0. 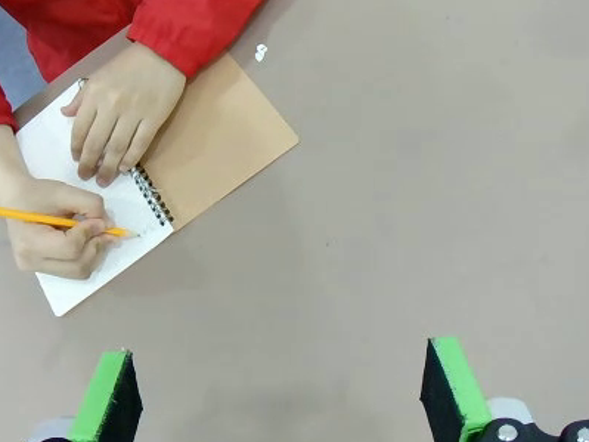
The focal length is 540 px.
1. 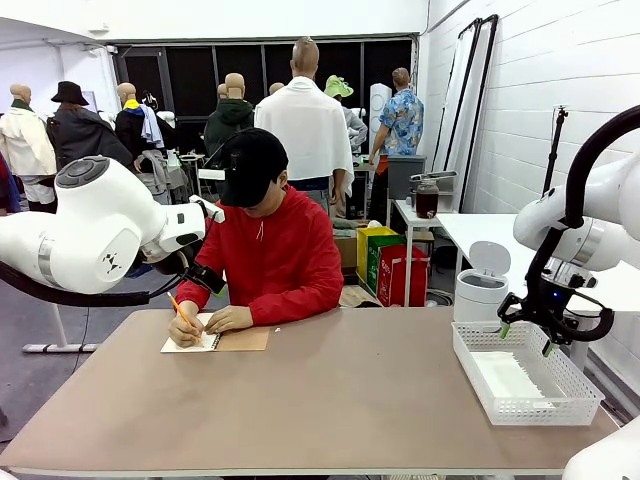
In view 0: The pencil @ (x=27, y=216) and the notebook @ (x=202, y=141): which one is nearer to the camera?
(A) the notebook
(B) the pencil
(B)
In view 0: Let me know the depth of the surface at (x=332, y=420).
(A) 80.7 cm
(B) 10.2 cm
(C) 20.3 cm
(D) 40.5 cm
(D)
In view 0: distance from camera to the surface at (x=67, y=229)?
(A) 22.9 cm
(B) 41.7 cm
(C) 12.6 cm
(B)
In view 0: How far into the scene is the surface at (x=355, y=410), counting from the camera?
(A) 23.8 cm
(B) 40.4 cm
(B)
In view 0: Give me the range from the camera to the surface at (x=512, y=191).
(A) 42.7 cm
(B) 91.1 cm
(A)
